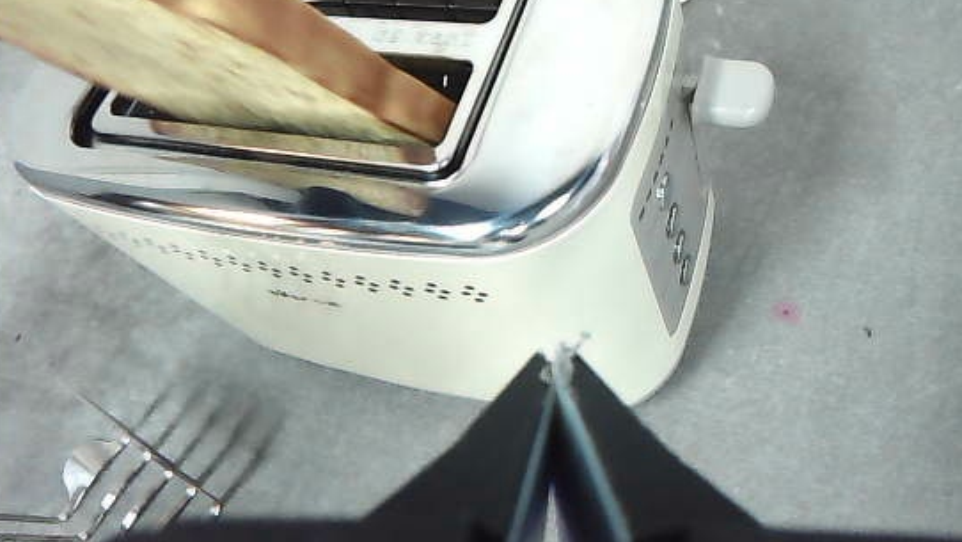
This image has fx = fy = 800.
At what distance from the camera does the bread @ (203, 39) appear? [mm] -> 201
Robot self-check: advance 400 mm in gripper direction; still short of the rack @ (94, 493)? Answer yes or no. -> No
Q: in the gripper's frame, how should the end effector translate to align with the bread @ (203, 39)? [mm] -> left: 91, then up: 40
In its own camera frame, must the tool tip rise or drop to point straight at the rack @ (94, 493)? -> down
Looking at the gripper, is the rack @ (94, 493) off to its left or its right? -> left
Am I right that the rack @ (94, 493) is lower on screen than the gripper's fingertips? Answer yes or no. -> Yes
